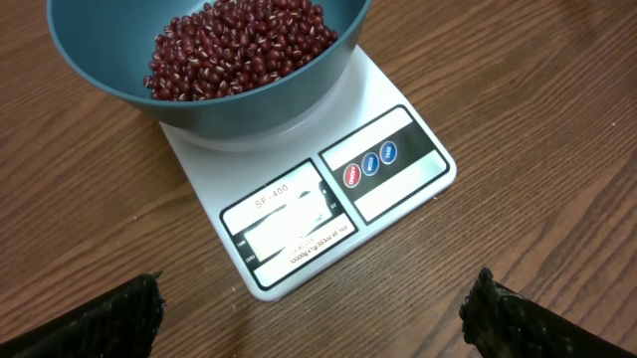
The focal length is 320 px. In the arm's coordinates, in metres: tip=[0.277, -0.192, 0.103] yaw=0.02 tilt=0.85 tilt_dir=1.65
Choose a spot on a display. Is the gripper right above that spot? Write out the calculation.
Display: at (289, 222)
Spot straight below the gripper: (328, 305)
Offset right in the picture: about -0.023 m
Offset up in the picture: about 0.046 m
Picture right, in the arm's axes = (cos(yaw), sin(yaw)) = (cos(0.02), sin(0.02)) = (1.000, 0.020)
Picture up, in the arm's axes = (-sin(yaw), cos(yaw)) = (-0.020, 1.000)
Move = offset right * picture right + offset up * picture up = -0.023 * (1.000, 0.020) + 0.046 * (-0.020, 1.000) = (-0.024, 0.046) m
Target = tip + move = (0.277, -0.192) + (-0.024, 0.046) = (0.253, -0.146) m
Distance to move = sqrt((-0.024)^2 + 0.046^2) = 0.052 m
Lined up (within 0.02 m)? 0.052 >= 0.02, so no
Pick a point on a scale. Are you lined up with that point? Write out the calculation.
Scale: at (306, 185)
Spot straight below the gripper: (328, 305)
Offset right in the picture: about -0.013 m
Offset up in the picture: about 0.070 m
Picture right, in the arm's axes = (cos(yaw), sin(yaw)) = (cos(0.02), sin(0.02)) = (1.000, 0.020)
Picture up, in the arm's axes = (-sin(yaw), cos(yaw)) = (-0.020, 1.000)
Move = offset right * picture right + offset up * picture up = -0.013 * (1.000, 0.020) + 0.070 * (-0.020, 1.000) = (-0.014, 0.070) m
Target = tip + move = (0.277, -0.192) + (-0.014, 0.070) = (0.263, -0.122) m
Distance to move = sqrt((-0.014)^2 + 0.070^2) = 0.071 m
Lined up (within 0.02 m)? 0.071 >= 0.02, so no
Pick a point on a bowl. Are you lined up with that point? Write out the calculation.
Bowl: at (105, 30)
Spot straight below the gripper: (328, 305)
Offset right in the picture: about -0.128 m
Offset up in the picture: about 0.147 m
Picture right, in the arm's axes = (cos(yaw), sin(yaw)) = (cos(0.02), sin(0.02)) = (1.000, 0.020)
Picture up, in the arm's axes = (-sin(yaw), cos(yaw)) = (-0.020, 1.000)
Move = offset right * picture right + offset up * picture up = -0.128 * (1.000, 0.020) + 0.147 * (-0.020, 1.000) = (-0.131, 0.144) m
Target = tip + move = (0.277, -0.192) + (-0.131, 0.144) = (0.146, -0.048) m
Distance to move = sqrt((-0.131)^2 + 0.144^2) = 0.195 m
Lined up (within 0.02 m)? 0.195 >= 0.02, so no
